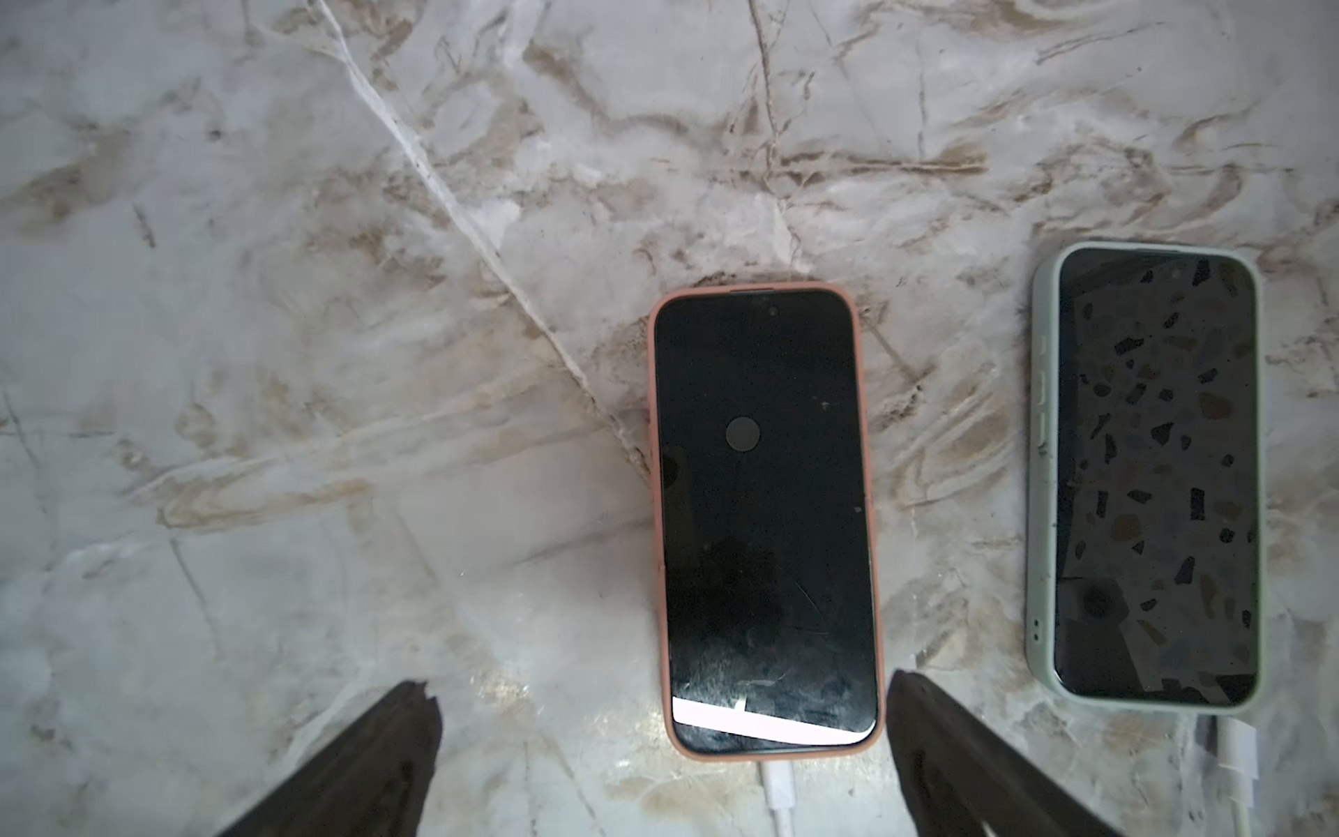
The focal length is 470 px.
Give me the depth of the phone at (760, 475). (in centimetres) 15.6 cm
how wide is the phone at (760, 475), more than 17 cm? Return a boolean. False
